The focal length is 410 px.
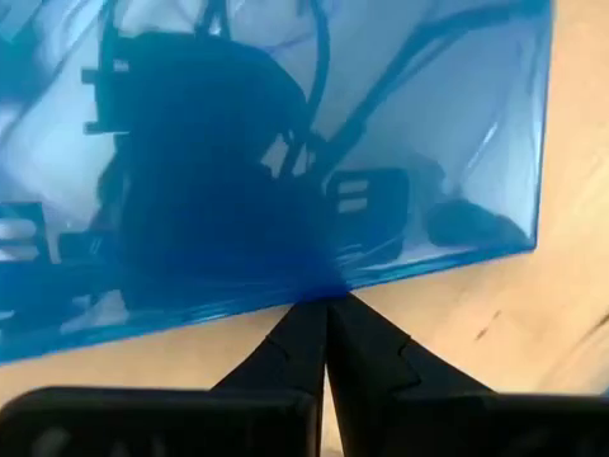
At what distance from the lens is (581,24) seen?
0.103 m

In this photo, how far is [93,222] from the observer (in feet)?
0.256

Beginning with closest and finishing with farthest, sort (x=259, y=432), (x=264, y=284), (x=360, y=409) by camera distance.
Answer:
(x=259, y=432) < (x=360, y=409) < (x=264, y=284)

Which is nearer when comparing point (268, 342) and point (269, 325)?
point (268, 342)

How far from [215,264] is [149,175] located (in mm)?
23

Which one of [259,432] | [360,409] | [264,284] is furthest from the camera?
[264,284]

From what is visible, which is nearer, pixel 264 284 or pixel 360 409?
pixel 360 409

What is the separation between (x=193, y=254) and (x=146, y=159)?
22 mm

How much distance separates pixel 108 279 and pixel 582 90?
0.122 m

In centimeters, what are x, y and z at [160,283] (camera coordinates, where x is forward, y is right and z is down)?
(8.6, -3.1, 1.2)

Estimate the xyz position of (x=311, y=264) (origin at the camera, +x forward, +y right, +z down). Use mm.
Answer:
(95, 1, 8)

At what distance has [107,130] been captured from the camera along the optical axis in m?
0.074

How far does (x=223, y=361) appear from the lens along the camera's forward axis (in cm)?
10.2

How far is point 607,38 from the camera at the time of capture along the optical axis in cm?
10.6

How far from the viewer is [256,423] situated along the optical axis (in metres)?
0.034

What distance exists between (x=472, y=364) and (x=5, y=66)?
0.449 ft

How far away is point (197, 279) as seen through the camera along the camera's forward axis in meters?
0.088

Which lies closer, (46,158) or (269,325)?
(46,158)

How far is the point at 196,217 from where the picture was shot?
0.276ft

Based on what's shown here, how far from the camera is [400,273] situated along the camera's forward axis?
0.337 feet

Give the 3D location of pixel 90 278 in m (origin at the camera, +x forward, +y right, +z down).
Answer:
(0.081, -0.044, 0.010)
